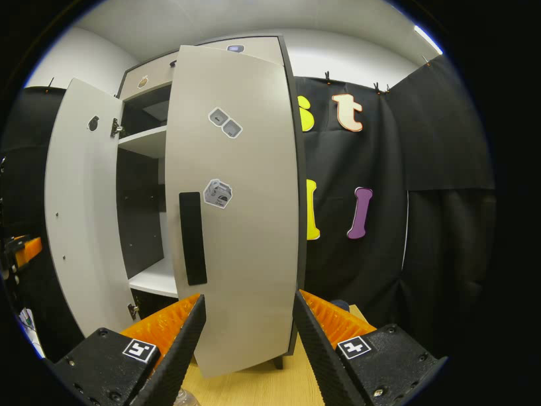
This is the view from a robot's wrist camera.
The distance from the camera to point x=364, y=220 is 98.5 centimeters.
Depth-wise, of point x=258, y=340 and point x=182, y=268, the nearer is point x=182, y=268.
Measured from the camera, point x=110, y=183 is 39.3 centimeters away.
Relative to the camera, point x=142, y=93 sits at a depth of 43.3 centimeters.
